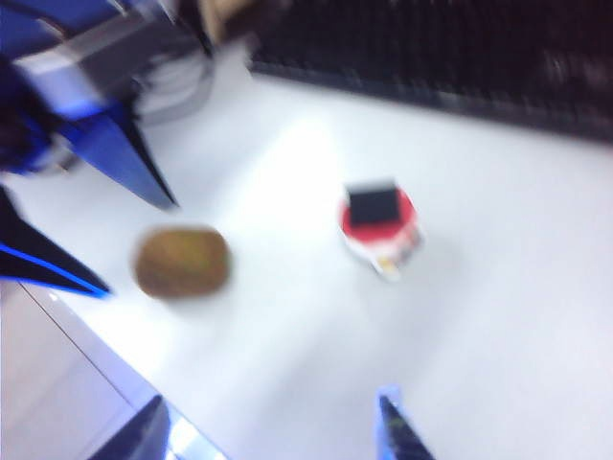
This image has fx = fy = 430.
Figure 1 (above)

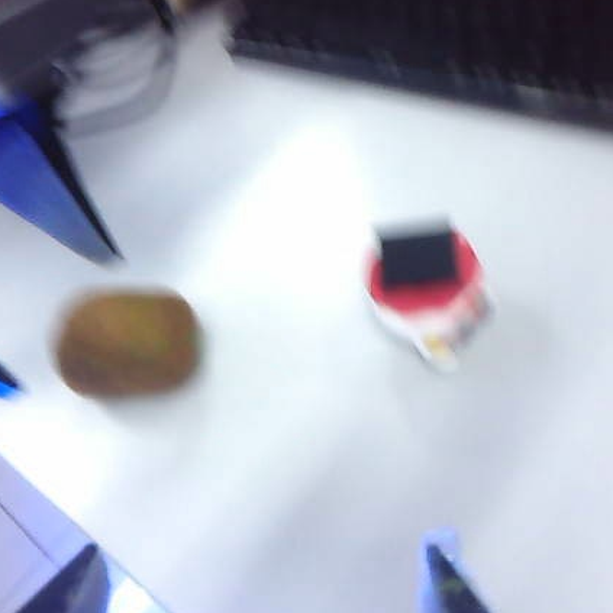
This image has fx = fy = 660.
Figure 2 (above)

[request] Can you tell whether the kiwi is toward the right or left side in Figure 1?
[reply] left
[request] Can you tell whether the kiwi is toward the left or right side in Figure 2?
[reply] left
